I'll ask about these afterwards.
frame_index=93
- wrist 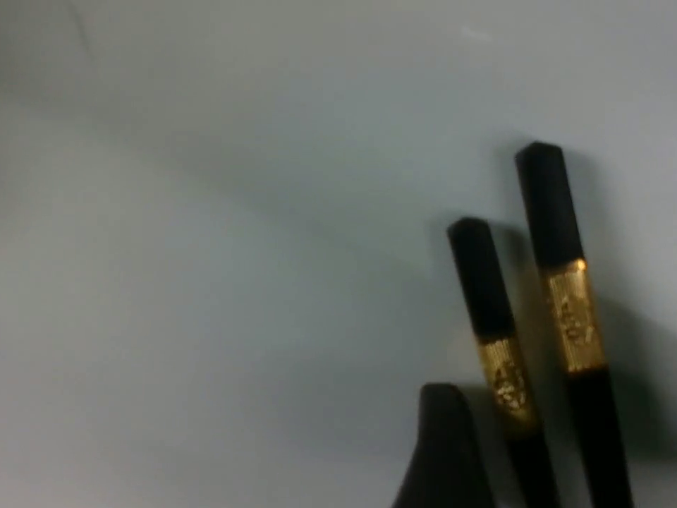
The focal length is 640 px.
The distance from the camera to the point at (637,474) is 12.4 centimetres.
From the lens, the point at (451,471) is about 8.2 centimetres away.
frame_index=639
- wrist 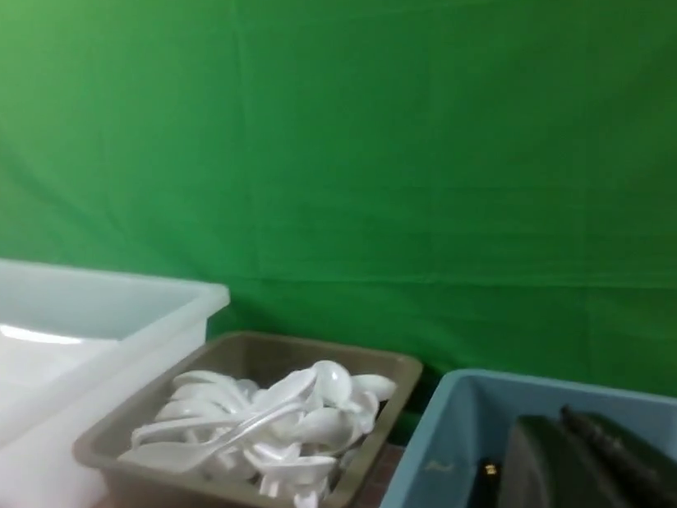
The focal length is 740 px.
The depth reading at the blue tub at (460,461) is 68.6 centimetres.
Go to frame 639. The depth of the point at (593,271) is 69.9 centimetres.
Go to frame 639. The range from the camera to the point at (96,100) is 82.1 centimetres.
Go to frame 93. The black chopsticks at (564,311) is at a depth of 10.9 centimetres.
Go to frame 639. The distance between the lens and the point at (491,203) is 71.1 centimetres.
